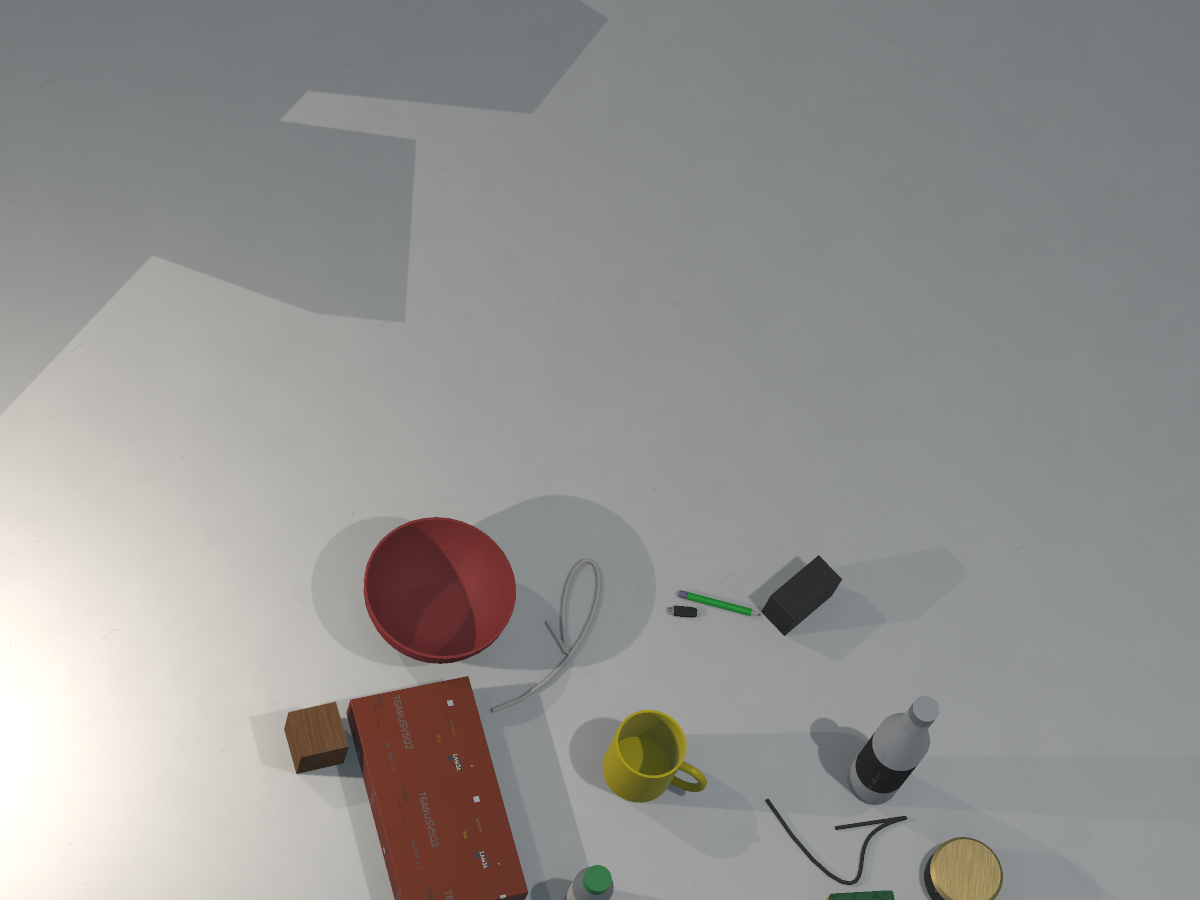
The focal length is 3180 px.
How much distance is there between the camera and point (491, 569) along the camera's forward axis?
11.916ft

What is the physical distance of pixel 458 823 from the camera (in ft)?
11.454

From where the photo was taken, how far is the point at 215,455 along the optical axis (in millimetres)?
3678

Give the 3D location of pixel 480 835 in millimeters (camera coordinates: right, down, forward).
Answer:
(-131, 423, 3490)

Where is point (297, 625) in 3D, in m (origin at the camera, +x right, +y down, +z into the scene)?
(-0.343, 0.199, 3.605)

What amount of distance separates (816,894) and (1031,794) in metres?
0.293

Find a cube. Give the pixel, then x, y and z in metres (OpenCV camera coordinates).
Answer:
(316,737), at (-0.312, 0.316, 3.494)

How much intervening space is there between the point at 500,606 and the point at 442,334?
14.68 inches

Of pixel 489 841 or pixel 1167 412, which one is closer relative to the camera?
pixel 489 841

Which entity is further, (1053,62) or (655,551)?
(1053,62)

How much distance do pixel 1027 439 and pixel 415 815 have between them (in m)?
0.923

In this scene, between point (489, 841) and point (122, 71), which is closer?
point (489, 841)

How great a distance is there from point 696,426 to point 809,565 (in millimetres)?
235

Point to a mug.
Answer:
(648, 758)

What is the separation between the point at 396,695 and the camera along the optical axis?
3543 millimetres

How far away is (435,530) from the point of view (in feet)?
11.899

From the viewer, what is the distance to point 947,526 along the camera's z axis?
12.496ft

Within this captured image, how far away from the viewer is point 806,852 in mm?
3592

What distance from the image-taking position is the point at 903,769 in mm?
3531
